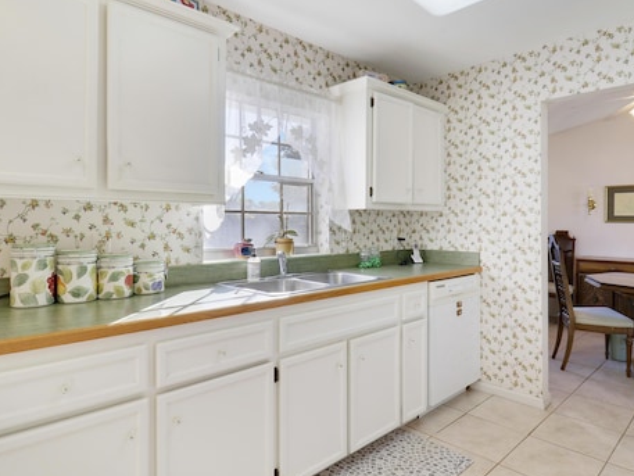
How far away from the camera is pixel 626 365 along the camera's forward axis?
3.35 metres

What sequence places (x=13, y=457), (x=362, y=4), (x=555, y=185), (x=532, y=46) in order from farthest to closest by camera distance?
(x=555, y=185) → (x=532, y=46) → (x=362, y=4) → (x=13, y=457)

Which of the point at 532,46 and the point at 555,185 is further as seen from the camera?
the point at 555,185

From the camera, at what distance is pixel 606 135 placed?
510 centimetres

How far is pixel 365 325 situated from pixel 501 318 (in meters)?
1.36

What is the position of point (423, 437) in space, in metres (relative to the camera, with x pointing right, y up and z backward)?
(0.65, -1.19, -2.47)

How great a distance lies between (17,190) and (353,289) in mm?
1418

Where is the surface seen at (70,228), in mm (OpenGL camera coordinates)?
(-1072, 46, -1899)

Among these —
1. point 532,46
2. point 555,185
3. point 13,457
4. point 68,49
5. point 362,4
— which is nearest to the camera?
point 13,457

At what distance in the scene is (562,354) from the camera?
12.7 feet

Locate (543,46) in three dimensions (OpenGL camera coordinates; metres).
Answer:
(1.55, 1.31, -2.67)

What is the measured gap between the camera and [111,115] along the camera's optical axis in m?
1.68

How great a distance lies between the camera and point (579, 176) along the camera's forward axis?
536 centimetres

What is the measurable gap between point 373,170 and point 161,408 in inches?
74.3

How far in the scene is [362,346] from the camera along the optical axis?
7.20 feet

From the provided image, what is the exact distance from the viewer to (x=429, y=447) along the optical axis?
2359mm

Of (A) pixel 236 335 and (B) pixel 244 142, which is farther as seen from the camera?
(B) pixel 244 142

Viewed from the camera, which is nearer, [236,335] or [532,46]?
[236,335]

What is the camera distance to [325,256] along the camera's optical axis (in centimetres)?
287

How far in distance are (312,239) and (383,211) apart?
732 mm

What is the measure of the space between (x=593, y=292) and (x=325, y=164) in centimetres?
429

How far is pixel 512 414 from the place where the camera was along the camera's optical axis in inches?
107

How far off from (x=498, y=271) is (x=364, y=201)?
1.17m
